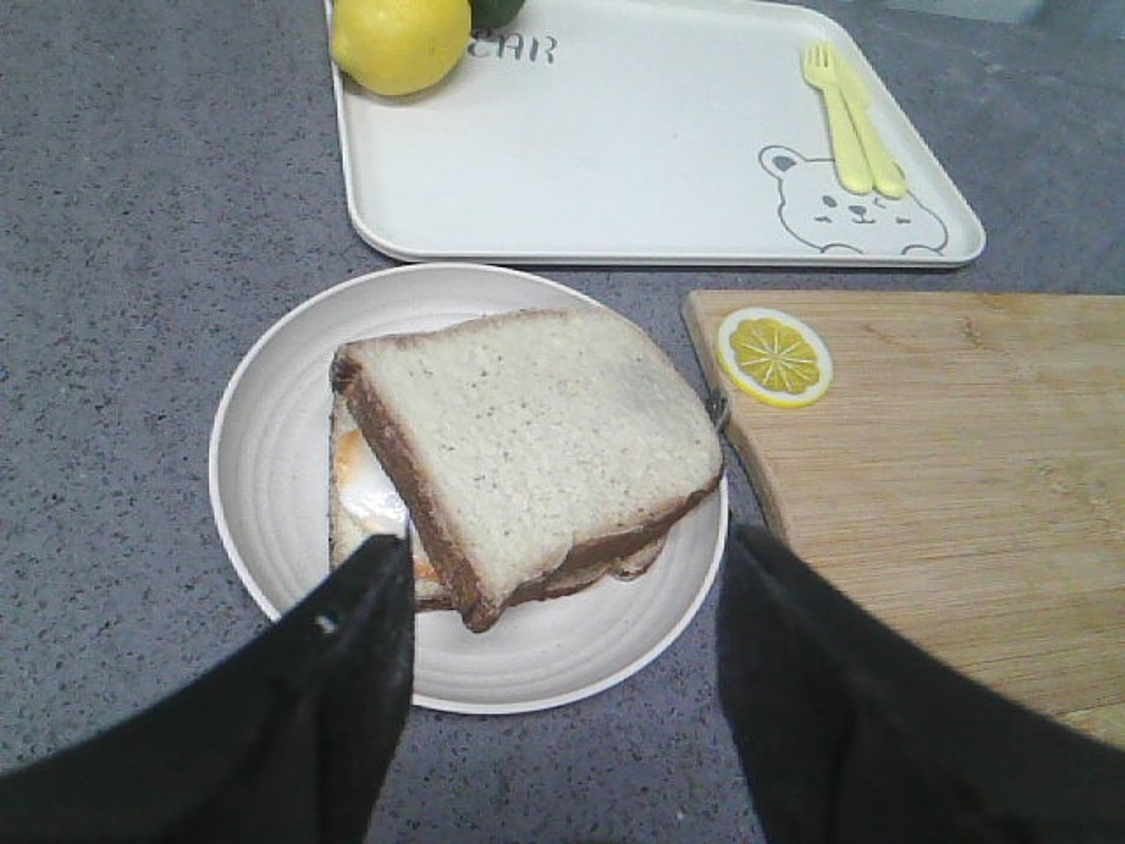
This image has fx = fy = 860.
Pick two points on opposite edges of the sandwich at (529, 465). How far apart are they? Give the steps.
Actual size ≈ 15.4 cm
Edge pixels: (330, 503), (713, 430)
Size in pixels = √((713 − 330)² + (503 − 430)²) = 390 px
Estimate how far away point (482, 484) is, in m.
0.292
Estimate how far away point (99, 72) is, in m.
0.449
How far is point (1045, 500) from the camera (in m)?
0.402
